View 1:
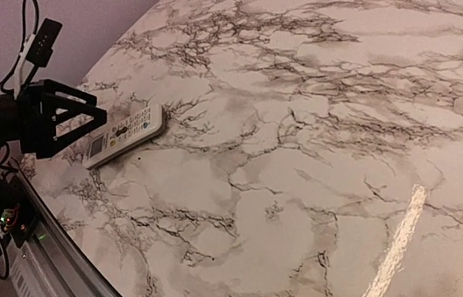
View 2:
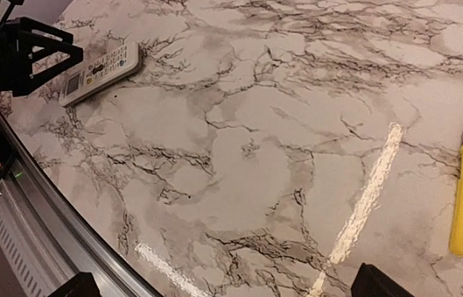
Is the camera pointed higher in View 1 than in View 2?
Yes

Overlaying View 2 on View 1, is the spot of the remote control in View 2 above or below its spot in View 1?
Above

